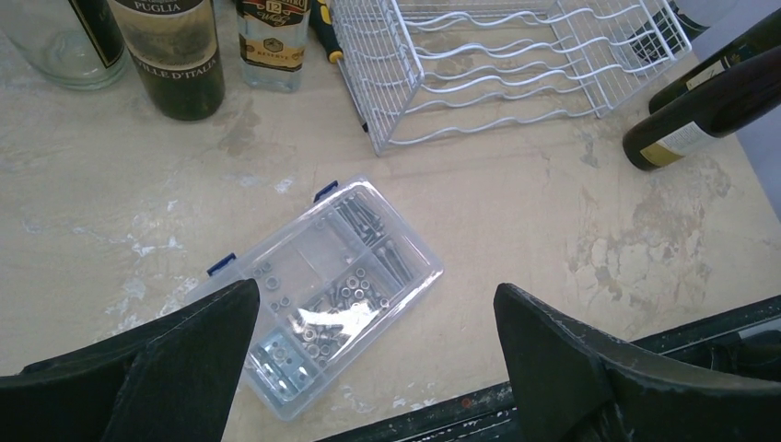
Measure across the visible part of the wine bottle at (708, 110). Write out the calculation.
Physical size ≈ 6.9 cm
Edge pixels: (696, 88), (723, 136)
Size in the image = √((723 - 696)² + (136 - 88)²) = 55 px
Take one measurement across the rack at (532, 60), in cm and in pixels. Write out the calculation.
Physical size ≈ 40.5 cm
Edge pixels: (345, 77), (655, 77)
Size in the image = 655 - 345 = 310 px
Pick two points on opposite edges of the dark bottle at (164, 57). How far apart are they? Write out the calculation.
Physical size ≈ 6.6 cm
Edge pixels: (134, 62), (217, 50)
Size in the image = √((217 - 134)² + (62 - 50)²) = 84 px
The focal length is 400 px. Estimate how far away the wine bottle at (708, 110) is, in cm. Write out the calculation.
Distance = focal length · physical size / size in the image = 400 · 6.9 / 55 = 50.2 cm
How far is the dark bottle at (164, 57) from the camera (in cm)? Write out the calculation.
Distance = focal length · physical size / size in the image = 400 · 6.6 / 84 = 31.4 cm
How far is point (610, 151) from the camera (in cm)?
58.5
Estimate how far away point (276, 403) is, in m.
0.337
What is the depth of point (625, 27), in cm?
54.2
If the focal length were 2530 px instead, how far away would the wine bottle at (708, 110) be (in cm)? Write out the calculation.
Distance = focal length · physical size / size in the image = 2530 · 6.9 / 55 = 317.4 cm
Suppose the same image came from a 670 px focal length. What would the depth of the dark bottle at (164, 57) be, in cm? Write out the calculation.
Distance = focal length · physical size / size in the image = 670 · 6.6 / 84 = 52.6 cm
